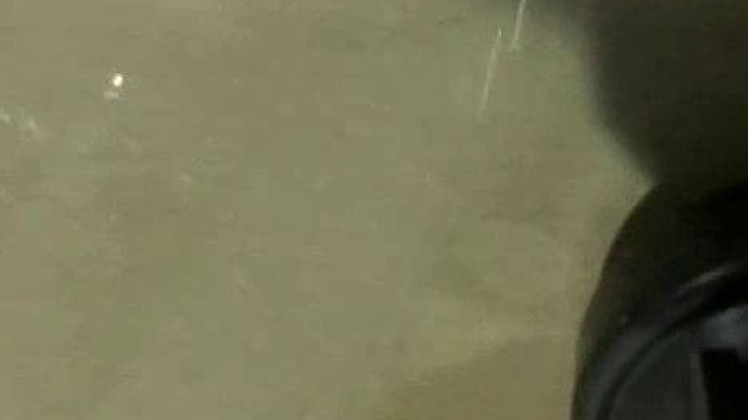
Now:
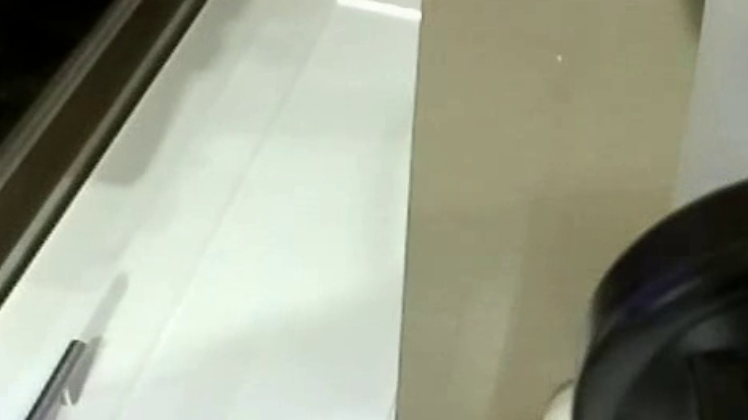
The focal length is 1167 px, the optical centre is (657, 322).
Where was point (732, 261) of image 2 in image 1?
moved
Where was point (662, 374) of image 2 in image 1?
moved
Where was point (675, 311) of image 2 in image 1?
moved
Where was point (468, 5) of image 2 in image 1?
out of view
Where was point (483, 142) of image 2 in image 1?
out of view
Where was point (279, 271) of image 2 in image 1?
out of view
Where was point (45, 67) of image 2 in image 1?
out of view
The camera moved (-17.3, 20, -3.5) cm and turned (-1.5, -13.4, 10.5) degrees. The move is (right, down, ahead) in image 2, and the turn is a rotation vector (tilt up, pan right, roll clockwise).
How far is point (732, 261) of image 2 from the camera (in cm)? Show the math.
In image 1: it moved, so can't triangulate
Estimated depth ≈ 16.8 cm
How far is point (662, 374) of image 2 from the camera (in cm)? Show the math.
In image 1: it moved, so can't triangulate
Estimated depth ≈ 17.7 cm
